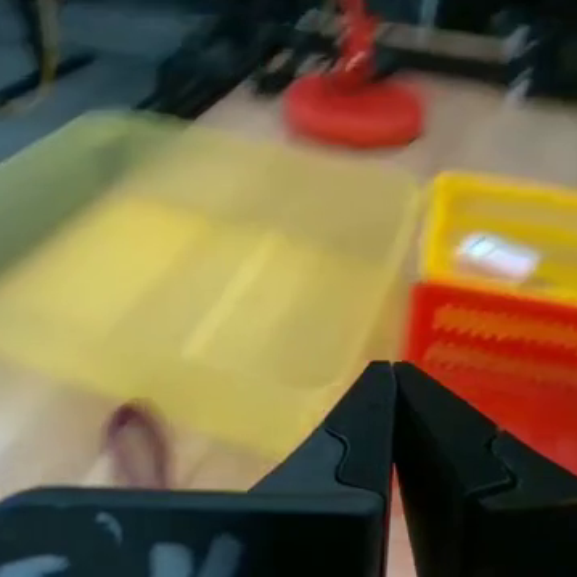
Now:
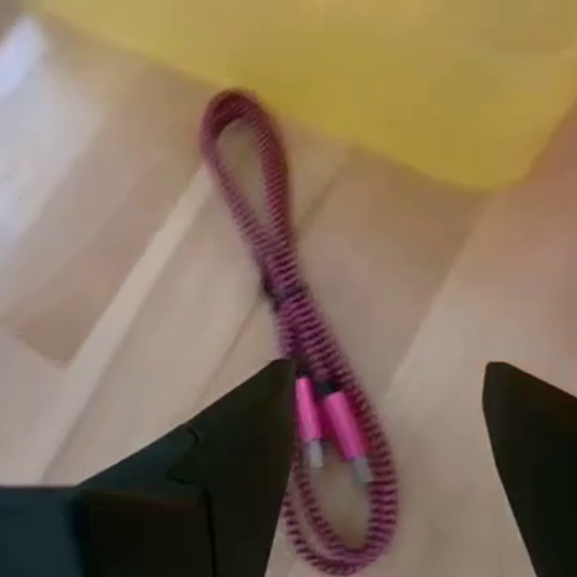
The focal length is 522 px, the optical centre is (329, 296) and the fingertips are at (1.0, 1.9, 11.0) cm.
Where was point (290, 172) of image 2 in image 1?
[169, 454]
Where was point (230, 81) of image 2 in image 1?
[126, 395]
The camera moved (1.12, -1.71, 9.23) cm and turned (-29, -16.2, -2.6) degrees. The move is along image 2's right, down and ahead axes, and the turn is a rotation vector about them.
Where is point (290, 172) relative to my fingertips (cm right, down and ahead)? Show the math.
In image 1: (169, 454)
Lens distortion: small
Corrected for the turn = (169, 454) rotated by (29, 16.2, 2.6) degrees = (325, 177)
Disparity in x = 325 - 290 = 35 px
Pixels from centre = 325 - 329 = -4 px
Depth = (focal length · move right - pixels from centre · move ahead) / disparity = (522 · 1.12 - (-4) · 9.23) / 35 = (584.64 - (-36.92)) / 35 = 621.56 / 35 = 17.8 cm
Right of the camera = (x - centre x) · depth / focal length = (290 - 329) · 17.8 / 522 = -1.3 cm
Down from the camera = (y - centre y) · depth / focal length = (172 - 296) · 17.8 / 522 = -4.2 cm
Offset = (right, down, depth) - fingertips = (-1.3, -4.2, 17.8) - (1.0, 1.9, 11.0) = (-2.3, -6.1, 6.8) cm
Between the fingers? no
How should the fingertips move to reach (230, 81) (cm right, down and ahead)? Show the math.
In image 1: (126, 395)
Lens distortion: small
Corrected for the turn = (126, 395) rotated by (29, 16.2, 2.6) degrees = (283, 118)
Disparity in x = 283 - 230 = 53 px
Pixels from centre = 283 - 329 = -46 px
Depth = (focal length · move right - pixels from centre · move ahead) / disparity = (522 · 1.12 - (-46) · 9.23) / 53 = (584.64 - (-424.58)) / 53 = 1009.22 / 53 = 19.0 cm
Right of the camera = (x - centre x) · depth / focal length = (230 - 329) · 19.0 / 522 = -3.6 cm
Down from the camera = (y - centre y) · depth / focal length = (81 - 296) · 19.0 / 522 = -7.8 cm
Offset = (right, down, depth) - fingertips = (-3.6, -7.8, 19.0) - (1.0, 1.9, 11.0) = (-4.6, -9.7, 8.0) cm
Between the fingers? no
